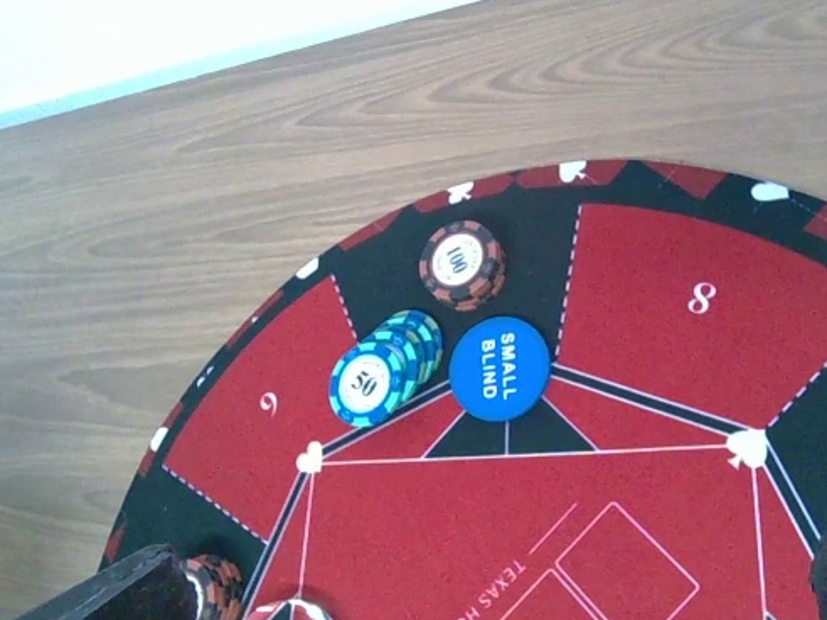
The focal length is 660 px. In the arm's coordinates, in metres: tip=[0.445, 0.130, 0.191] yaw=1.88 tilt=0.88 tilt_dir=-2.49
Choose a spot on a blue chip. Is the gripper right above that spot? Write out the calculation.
Blue chip: pixel (501, 364)
Going straight down, the gripper lands at: (679, 584)
Gap right in the picture ≈ -0.068 m
Gap up in the picture ≈ 0.095 m
Picture right, in the arm's axes = (cos(yaw), sin(yaw)) = (cos(1.88), sin(1.88)) = (-0.304, 0.953)
Picture up, in the arm's axes = (-sin(yaw), cos(yaw)) = (-0.953, -0.304)
Move = gap right · picture right + gap up · picture up = -0.068 · (-0.304, 0.953) + 0.095 · (-0.953, -0.304) = (-0.070, -0.094) m
New position = tip + move = (0.445, 0.130) + (-0.070, -0.094) = (0.375, 0.036) m
Length of the move = √((-0.070)² + (-0.094)²) = 0.117 m
Lined up (within 0.02 m)? 0.117 ≥ 0.02, so no
